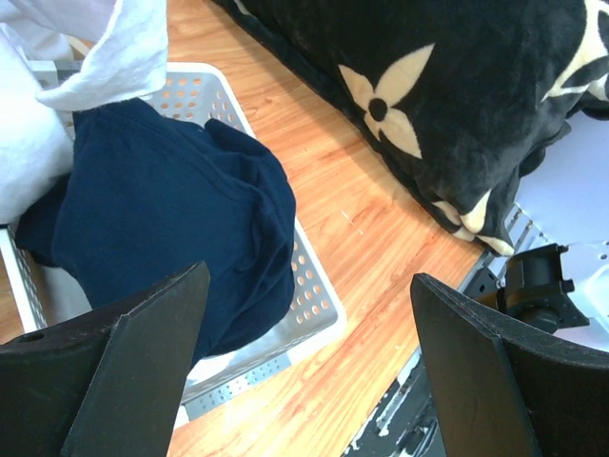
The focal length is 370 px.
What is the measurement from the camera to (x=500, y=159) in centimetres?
45.3

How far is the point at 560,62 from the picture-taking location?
15.17 inches

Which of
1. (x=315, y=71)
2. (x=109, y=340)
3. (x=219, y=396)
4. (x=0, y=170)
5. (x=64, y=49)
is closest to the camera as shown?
(x=109, y=340)

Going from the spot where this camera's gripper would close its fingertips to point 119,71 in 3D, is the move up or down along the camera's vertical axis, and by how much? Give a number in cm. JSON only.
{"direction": "up", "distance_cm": 8.1}

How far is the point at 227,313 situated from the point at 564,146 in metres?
0.611

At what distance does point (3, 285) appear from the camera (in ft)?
0.925

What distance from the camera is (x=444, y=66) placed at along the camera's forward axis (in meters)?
0.414

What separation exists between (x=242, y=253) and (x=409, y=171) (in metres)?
0.321

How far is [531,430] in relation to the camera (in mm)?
68

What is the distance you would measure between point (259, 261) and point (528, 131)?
35.5 cm

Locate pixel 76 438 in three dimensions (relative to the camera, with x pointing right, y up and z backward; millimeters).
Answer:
(-45, -40, -71)

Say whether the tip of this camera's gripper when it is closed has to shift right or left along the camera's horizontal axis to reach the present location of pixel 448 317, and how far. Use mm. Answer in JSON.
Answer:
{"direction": "right", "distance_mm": 41}

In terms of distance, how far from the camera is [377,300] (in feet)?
1.459

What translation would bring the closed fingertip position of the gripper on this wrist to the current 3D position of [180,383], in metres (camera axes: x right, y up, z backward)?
(-0.042, -0.031, 0.028)

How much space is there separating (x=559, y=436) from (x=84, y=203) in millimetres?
230

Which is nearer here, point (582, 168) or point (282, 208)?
point (282, 208)

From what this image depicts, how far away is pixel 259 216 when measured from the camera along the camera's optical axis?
0.954ft

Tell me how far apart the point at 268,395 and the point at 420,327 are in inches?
9.66

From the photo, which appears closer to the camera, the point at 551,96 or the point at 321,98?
the point at 551,96

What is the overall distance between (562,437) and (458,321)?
4.0cm

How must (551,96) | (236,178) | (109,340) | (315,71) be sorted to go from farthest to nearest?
(315,71) → (551,96) → (236,178) → (109,340)

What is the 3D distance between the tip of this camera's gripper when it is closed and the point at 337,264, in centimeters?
29.6

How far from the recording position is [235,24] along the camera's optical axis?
559 millimetres

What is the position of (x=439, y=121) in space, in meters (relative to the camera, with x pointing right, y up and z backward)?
(0.156, 0.133, -0.447)

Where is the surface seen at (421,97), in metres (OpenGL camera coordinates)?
(0.133, 0.161, -0.444)

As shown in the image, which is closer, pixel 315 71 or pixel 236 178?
pixel 236 178

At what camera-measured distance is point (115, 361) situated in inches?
3.16
